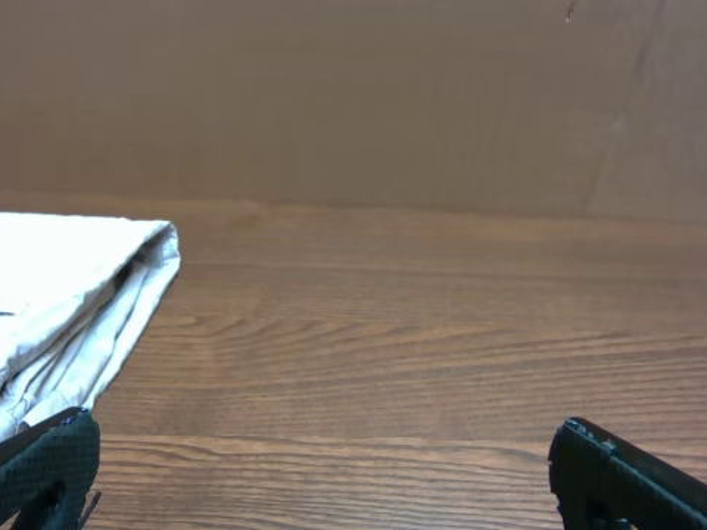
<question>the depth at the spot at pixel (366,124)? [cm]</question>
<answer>56.4</answer>
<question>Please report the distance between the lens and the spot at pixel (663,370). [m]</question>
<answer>0.391</answer>
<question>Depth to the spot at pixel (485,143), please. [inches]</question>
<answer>23.1</answer>
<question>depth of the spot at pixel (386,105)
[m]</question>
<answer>0.554</answer>
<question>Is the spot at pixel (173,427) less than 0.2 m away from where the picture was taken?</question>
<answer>No</answer>
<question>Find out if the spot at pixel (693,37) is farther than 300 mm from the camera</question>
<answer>Yes</answer>
